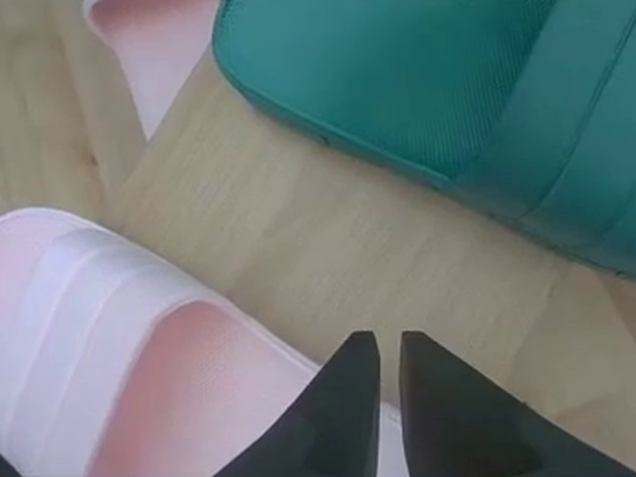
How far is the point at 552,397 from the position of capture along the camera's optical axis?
353 mm

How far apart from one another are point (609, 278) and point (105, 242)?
0.959ft

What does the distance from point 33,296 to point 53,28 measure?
1.209ft

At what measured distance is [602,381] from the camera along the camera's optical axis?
0.348 meters

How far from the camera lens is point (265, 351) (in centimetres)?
22.7

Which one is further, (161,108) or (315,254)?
(161,108)

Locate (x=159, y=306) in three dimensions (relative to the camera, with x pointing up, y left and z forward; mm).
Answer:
(-24, 55, 209)

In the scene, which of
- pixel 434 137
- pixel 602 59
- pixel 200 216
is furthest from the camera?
pixel 200 216

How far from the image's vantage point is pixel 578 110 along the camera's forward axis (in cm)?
18.3

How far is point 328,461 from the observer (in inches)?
2.37

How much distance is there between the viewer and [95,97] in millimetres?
490

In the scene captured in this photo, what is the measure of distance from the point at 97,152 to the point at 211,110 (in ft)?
0.737

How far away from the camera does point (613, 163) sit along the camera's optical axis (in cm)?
18.2

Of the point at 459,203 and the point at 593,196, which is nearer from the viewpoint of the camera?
the point at 593,196

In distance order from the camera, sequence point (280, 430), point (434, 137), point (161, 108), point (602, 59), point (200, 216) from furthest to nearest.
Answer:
point (161, 108), point (200, 216), point (434, 137), point (602, 59), point (280, 430)

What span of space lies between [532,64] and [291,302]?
0.442 ft

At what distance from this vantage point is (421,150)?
0.726ft

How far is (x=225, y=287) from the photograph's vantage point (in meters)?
0.266

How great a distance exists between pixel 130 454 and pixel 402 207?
0.145 m

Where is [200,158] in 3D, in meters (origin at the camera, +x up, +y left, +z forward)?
(0.038, 0.056, 0.285)

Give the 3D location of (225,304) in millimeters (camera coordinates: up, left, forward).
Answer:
(-25, 35, 226)

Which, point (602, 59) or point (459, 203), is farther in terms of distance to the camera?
point (459, 203)

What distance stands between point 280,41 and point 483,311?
0.459ft
